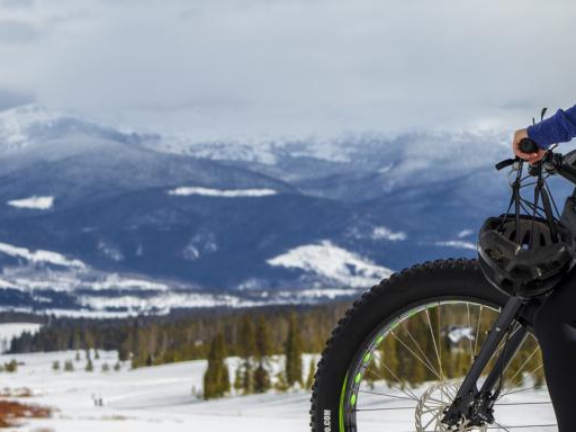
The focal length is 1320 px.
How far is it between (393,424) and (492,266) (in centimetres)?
120

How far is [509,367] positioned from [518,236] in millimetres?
690

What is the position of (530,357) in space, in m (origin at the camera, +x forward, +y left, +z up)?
(6.25, -1.15, -0.67)

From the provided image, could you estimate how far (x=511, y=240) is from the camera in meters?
5.92

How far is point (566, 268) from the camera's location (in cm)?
580

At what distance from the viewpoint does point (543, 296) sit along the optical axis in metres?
5.91

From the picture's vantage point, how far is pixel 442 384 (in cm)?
649

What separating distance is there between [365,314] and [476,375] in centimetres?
63

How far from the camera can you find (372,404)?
6617 millimetres

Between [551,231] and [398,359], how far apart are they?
120cm

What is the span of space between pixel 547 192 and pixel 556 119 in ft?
1.50

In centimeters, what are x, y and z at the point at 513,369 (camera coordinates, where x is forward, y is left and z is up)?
(627, -107, -73)

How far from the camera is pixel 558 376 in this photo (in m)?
5.69

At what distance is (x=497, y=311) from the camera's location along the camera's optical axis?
244 inches

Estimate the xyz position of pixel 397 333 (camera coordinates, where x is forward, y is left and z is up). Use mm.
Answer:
(6594, -549, -587)

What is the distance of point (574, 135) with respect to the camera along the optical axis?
5.55m

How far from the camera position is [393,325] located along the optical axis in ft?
21.3

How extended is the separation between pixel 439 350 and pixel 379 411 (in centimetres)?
52
